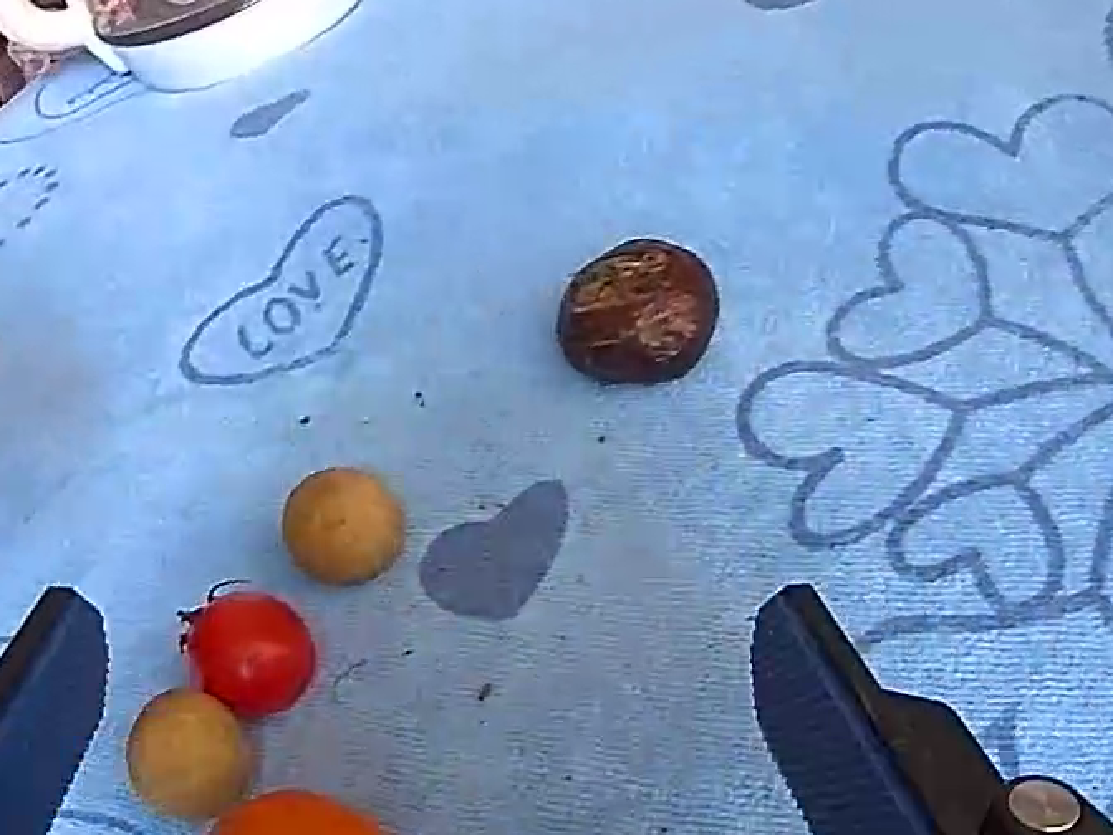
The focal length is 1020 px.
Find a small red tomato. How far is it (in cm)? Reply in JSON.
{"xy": [250, 653], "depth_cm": 20.2}
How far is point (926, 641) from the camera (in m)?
0.169
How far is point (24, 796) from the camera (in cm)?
8.8
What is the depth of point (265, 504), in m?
0.258
